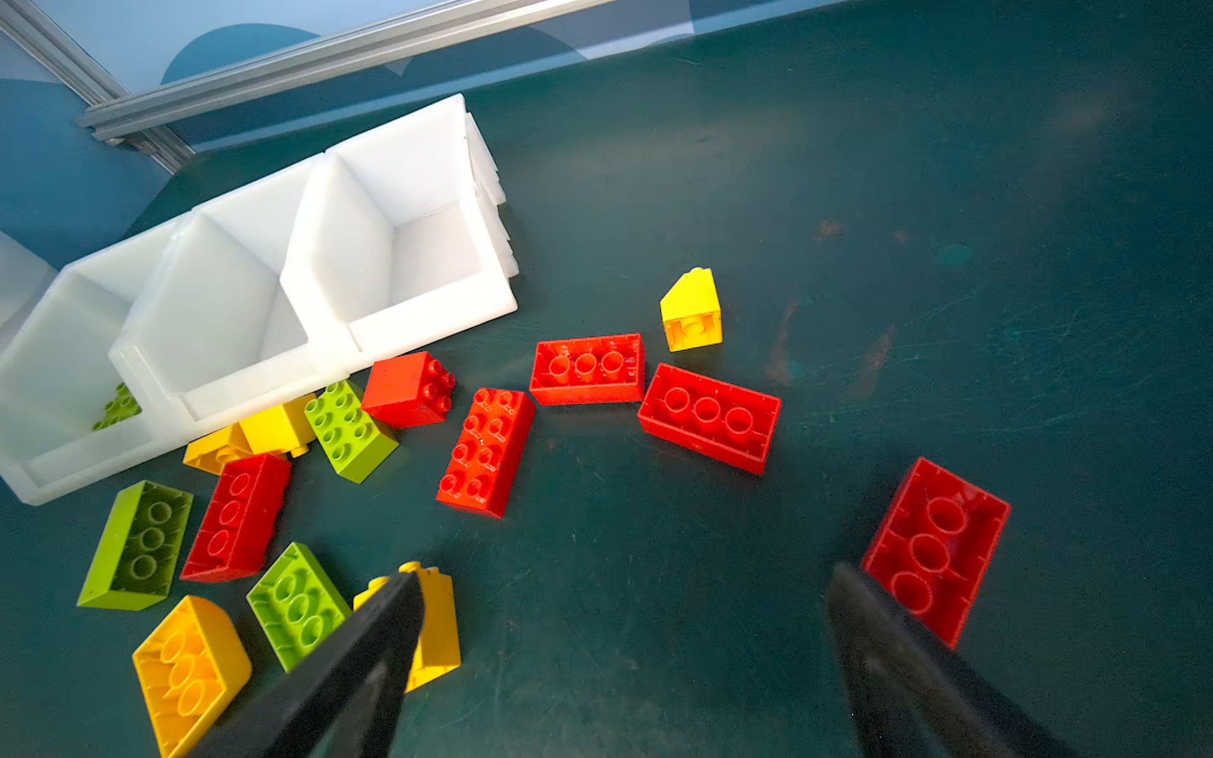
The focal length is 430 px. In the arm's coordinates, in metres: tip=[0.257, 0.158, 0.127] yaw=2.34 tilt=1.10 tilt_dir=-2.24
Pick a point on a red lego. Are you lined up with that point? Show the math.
Red lego: at (929, 556)
Spot straight below the gripper: (671, 633)
Offset right in the image ≈ 0.106 m
Offset up in the image ≈ 0.020 m
Image right, in the arm's axes = (cos(yaw), sin(yaw)) = (cos(2.34), sin(2.34)) = (-0.696, 0.718)
Image up, in the arm's axes = (-sin(yaw), cos(yaw)) = (-0.718, -0.696)
Move = offset right · image right + offset up · image up = 0.106 · (-0.696, 0.718) + 0.020 · (-0.718, -0.696) = (-0.088, 0.062) m
Target = tip + move = (0.257, 0.158) + (-0.088, 0.062) = (0.169, 0.220) m
Length of the move = √((-0.088)² + 0.062²) = 0.108 m
Lined up (within 0.02 m)? 0.108 ≥ 0.02, so no
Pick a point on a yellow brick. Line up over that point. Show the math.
Yellow brick: at (688, 304)
Spot straight below the gripper: (671, 633)
Offset right in the image ≈ 0.029 m
Offset up in the image ≈ 0.145 m
Image right, in the arm's axes = (cos(yaw), sin(yaw)) = (cos(2.34), sin(2.34)) = (-0.696, 0.718)
Image up, in the arm's axes = (-sin(yaw), cos(yaw)) = (-0.718, -0.696)
Move = offset right · image right + offset up · image up = 0.029 · (-0.696, 0.718) + 0.145 · (-0.718, -0.696) = (-0.124, -0.080) m
Target = tip + move = (0.257, 0.158) + (-0.124, -0.080) = (0.133, 0.078) m
Length of the move = √((-0.124)² + (-0.080)²) = 0.148 m
Lined up before moving (within 0.02 m)? 0.148 ≥ 0.02, so no
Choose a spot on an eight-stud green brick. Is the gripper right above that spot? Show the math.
Eight-stud green brick: at (356, 440)
Spot straight below the gripper: (671, 633)
Offset right in the image ≈ -0.183 m
Offset up in the image ≈ 0.099 m
Image right, in the arm's axes = (cos(yaw), sin(yaw)) = (cos(2.34), sin(2.34)) = (-0.696, 0.718)
Image up, in the arm's axes = (-sin(yaw), cos(yaw)) = (-0.718, -0.696)
Move = offset right · image right + offset up · image up = -0.183 · (-0.696, 0.718) + 0.099 · (-0.718, -0.696) = (0.056, -0.200) m
Target = tip + move = (0.257, 0.158) + (0.056, -0.200) = (0.313, -0.042) m
Length of the move = √(0.056² + (-0.200)²) = 0.208 m
Lined up (within 0.02 m)? 0.208 ≥ 0.02, so no
